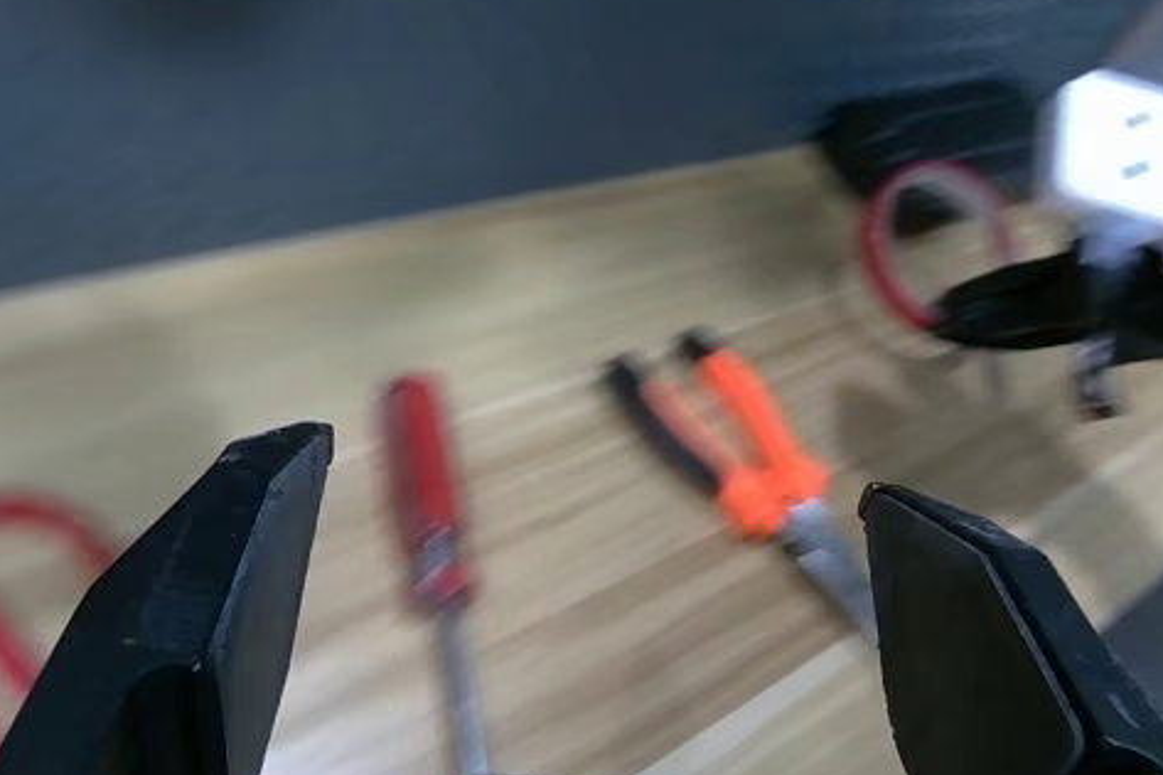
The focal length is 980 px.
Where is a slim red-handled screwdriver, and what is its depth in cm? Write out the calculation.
Pixel: (416, 446)
Opposite edges: (408, 582), (469, 573)
Size in the image = sqrt((469 - 408)^2 + (582 - 573)^2) = 62 px
Actual size ≈ 1.9 cm
Distance = focal length * actual size / size in the image = 980 * 1.9 / 62 = 30.0 cm
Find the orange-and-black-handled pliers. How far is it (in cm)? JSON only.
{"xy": [768, 490], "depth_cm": 35.8}
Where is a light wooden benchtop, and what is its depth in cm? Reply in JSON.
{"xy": [662, 658], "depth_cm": 31.2}
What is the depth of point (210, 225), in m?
0.337
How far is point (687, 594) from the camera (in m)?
0.328
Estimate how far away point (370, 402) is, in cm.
34.5
